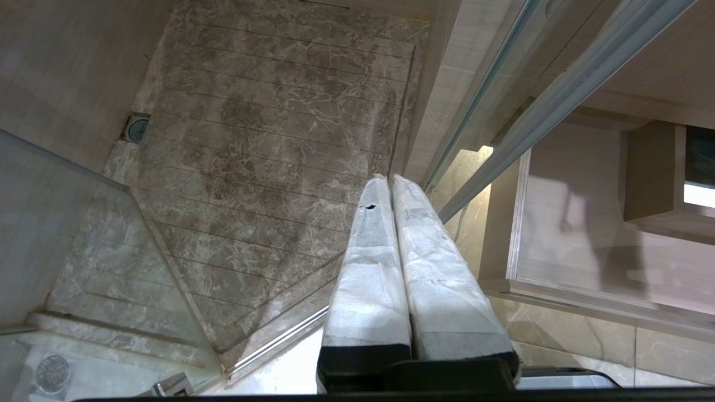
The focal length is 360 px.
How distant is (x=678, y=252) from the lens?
2.263ft

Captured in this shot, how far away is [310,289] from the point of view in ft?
2.840

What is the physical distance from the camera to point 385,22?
1.078 m

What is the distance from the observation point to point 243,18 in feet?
3.525

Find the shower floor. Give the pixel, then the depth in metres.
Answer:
(267, 139), 0.963 metres

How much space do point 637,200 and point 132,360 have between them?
109.0 cm

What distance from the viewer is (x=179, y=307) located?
2.652ft

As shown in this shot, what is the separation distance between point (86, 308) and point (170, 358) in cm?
24.4

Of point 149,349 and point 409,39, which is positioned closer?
point 149,349

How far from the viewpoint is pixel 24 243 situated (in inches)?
30.07

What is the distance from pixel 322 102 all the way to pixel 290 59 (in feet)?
0.557

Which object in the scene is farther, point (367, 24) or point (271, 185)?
point (367, 24)

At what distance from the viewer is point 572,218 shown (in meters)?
0.696

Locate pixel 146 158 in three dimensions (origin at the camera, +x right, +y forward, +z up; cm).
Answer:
(-54.8, 93.8, 12.2)

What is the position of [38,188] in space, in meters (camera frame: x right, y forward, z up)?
(-0.644, 0.730, 0.034)

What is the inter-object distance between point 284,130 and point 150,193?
373 mm

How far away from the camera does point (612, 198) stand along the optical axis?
0.704 meters

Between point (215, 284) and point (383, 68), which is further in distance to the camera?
point (383, 68)
